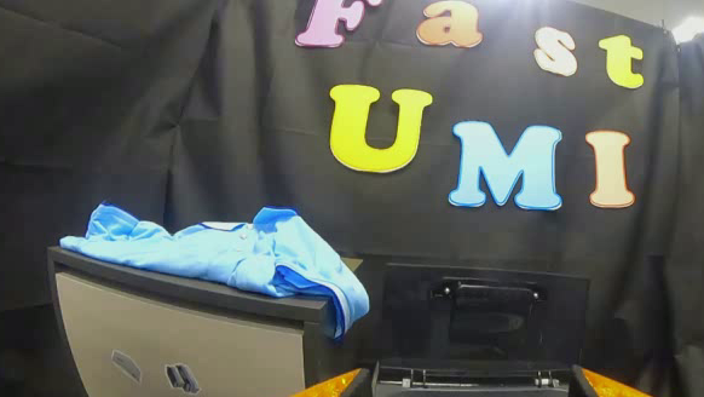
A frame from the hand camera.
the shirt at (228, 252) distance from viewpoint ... 17 inches
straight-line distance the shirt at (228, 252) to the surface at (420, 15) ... 48 inches
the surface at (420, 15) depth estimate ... 49 inches
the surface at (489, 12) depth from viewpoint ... 49 inches
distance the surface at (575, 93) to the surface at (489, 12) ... 18 inches
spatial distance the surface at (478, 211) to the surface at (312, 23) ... 37 inches
